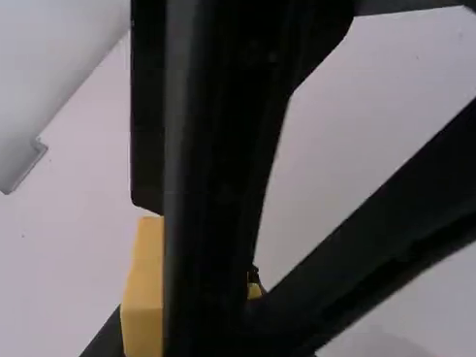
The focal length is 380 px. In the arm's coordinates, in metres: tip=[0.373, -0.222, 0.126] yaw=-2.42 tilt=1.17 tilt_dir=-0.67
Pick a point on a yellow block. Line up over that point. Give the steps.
Yellow block: pixel (142, 313)
Spot straight below the gripper: (195, 304)
Gap right in the picture ≈ 0.007 m (measured parallel to the ground, though from here the point appears left of the landing spot)
Gap up in the picture ≈ -0.014 m
Picture right, in the arm's axes = (cos(yaw), sin(yaw)) = (cos(-2.42), sin(-2.42)) = (-0.751, -0.661)
Picture up, in the arm's axes = (-sin(yaw), cos(yaw)) = (0.661, -0.751)
Move = gap right · picture right + gap up · picture up = 0.007 · (-0.751, -0.661) + (-0.014) · (0.661, -0.751) = (-0.015, 0.006) m
Goal = tip + move = (0.373, -0.222) + (-0.015, 0.006) = (0.358, -0.216) m
Distance to move = √((-0.015)² + 0.006²) = 0.016 m
Lined up to begin with (within 0.02 m)? 0.016 < 0.02, so yes
